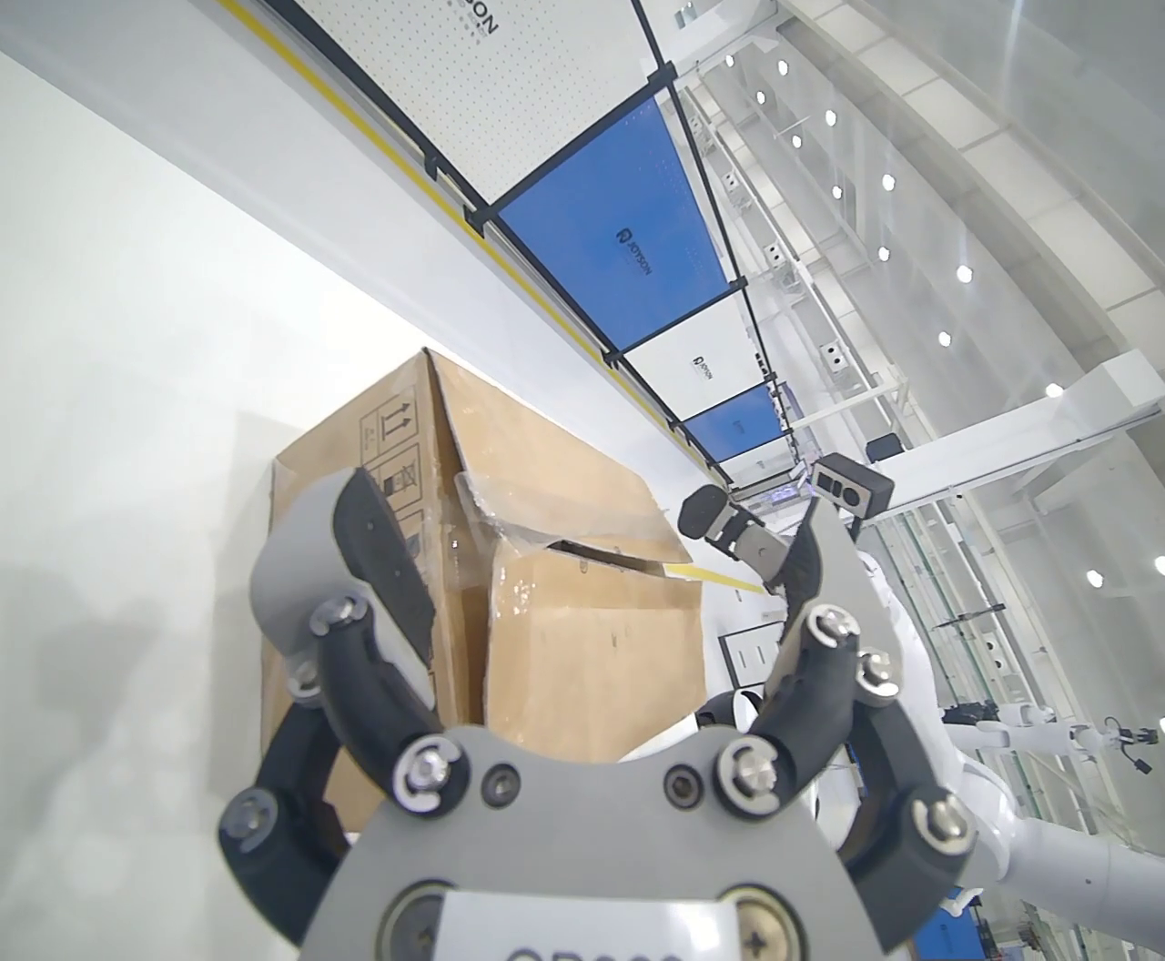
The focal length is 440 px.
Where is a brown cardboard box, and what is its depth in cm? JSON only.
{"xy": [540, 545], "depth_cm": 23.5}
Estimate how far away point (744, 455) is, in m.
5.477
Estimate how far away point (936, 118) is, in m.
5.118
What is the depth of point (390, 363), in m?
0.454
